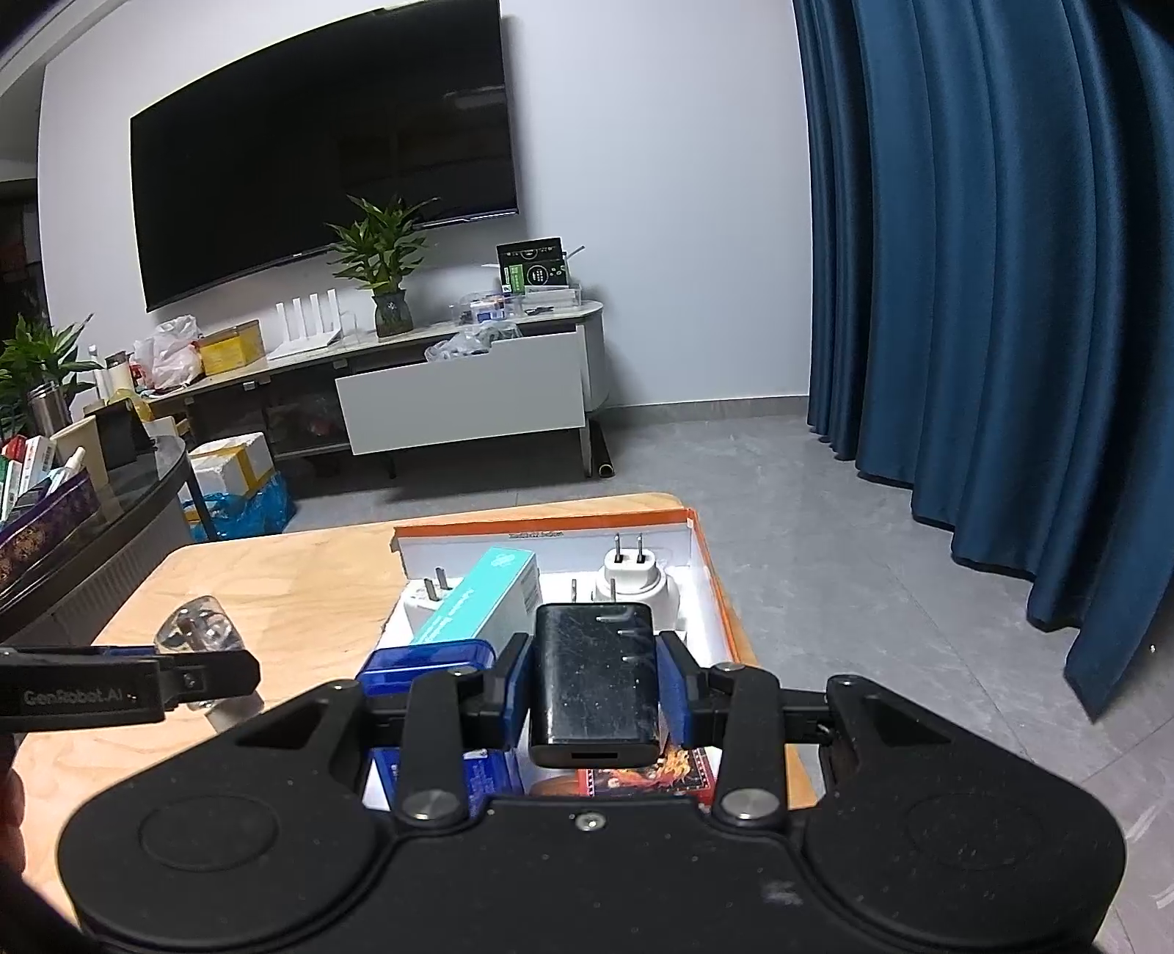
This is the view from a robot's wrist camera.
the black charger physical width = 1.1 inches
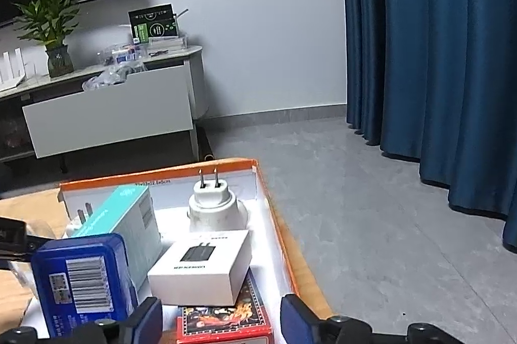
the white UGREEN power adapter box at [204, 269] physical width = 2.8 inches
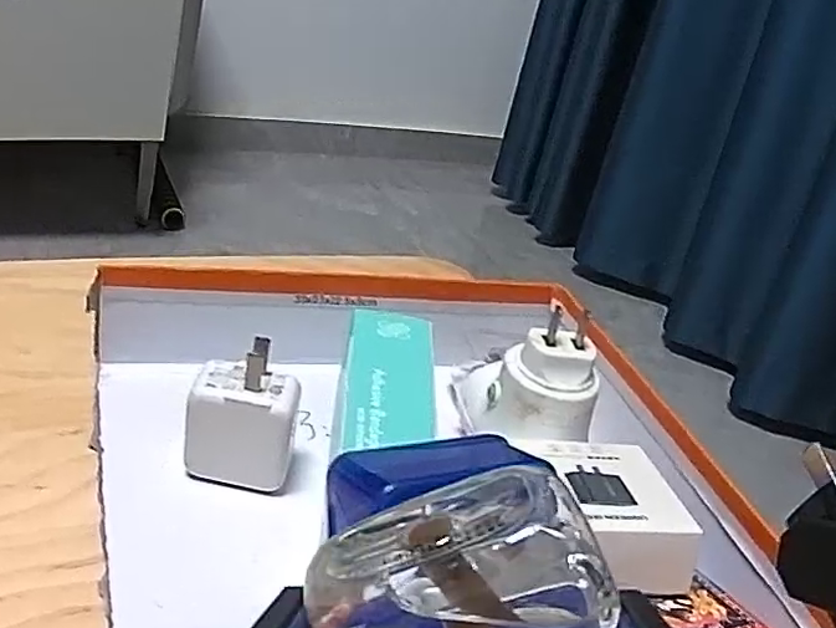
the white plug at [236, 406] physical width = 1.6 inches
